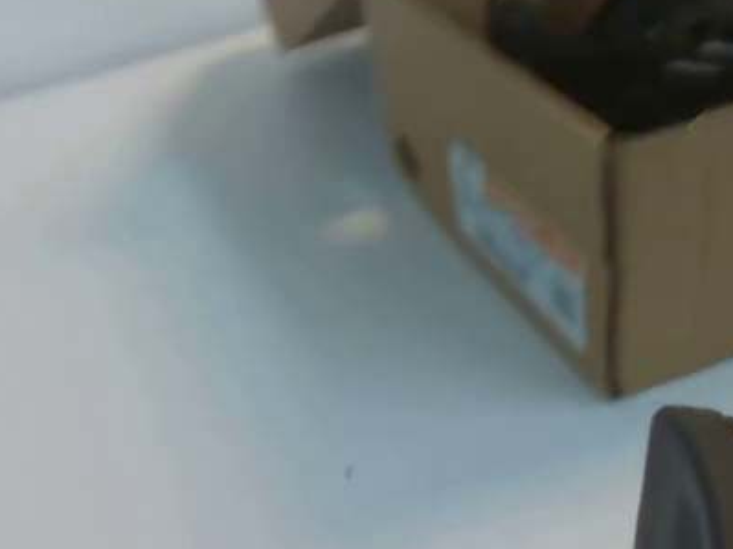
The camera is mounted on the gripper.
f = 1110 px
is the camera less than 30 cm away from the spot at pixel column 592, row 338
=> No.
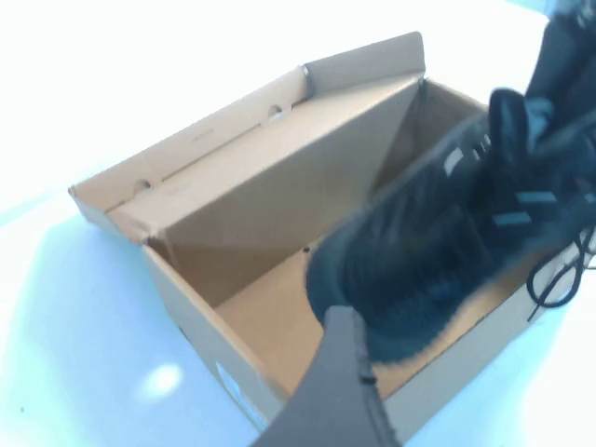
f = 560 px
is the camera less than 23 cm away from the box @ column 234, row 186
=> No.
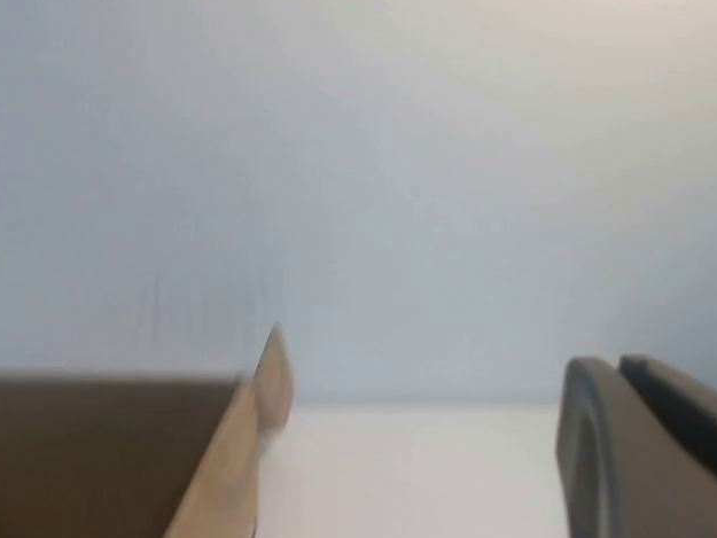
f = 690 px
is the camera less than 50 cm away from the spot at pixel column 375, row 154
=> No.
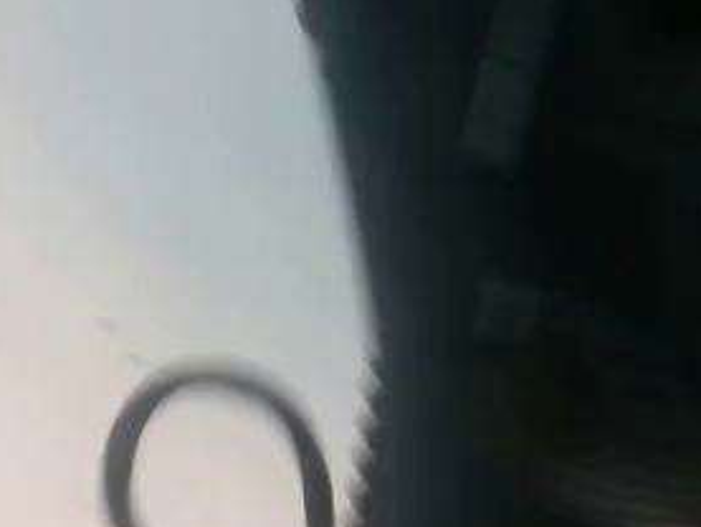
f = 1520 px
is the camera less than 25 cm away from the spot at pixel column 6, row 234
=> No.
